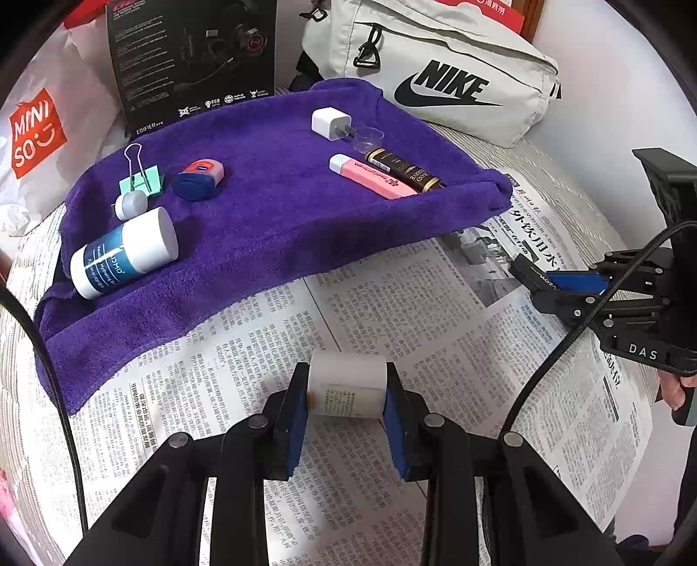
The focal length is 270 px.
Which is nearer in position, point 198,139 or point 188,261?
point 188,261

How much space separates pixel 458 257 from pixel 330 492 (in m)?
0.167

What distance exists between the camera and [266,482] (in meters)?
0.100

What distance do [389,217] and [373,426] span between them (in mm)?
110

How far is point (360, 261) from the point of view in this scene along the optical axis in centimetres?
16.5

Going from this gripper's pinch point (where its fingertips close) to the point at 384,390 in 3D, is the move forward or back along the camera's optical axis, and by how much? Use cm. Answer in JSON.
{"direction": "back", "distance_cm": 2.9}

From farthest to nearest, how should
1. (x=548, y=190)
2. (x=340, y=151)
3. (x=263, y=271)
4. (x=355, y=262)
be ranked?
(x=548, y=190), (x=340, y=151), (x=355, y=262), (x=263, y=271)

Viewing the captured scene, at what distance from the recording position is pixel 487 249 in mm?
186

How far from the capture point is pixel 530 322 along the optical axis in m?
0.156

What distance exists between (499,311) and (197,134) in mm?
309

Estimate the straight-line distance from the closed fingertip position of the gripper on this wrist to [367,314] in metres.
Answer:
0.036

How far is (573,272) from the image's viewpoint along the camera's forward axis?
0.150 meters

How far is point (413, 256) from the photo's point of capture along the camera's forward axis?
0.568 feet

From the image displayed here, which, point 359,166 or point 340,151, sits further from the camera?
point 340,151

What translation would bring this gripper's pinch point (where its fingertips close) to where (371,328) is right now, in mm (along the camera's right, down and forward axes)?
(15, -21, 15)

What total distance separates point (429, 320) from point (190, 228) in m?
0.169

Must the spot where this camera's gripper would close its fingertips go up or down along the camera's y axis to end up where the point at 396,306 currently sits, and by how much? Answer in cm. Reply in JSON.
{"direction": "up", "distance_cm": 3.3}

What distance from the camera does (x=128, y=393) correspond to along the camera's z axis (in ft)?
0.360

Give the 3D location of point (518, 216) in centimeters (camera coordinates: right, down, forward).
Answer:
(16.9, -8.4, 21.0)

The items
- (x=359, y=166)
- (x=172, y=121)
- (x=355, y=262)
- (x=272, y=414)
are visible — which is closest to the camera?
(x=272, y=414)

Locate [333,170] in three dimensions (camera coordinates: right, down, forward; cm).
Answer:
(-1.0, -10.8, 20.1)

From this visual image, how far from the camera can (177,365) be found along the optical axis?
123 mm

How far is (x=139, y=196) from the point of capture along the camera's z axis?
152 mm

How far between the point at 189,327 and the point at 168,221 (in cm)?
7.1

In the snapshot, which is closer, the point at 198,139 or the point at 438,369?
the point at 438,369

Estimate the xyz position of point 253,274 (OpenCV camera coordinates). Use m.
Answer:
(-0.045, -0.014, 0.128)

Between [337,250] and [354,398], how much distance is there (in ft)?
0.265
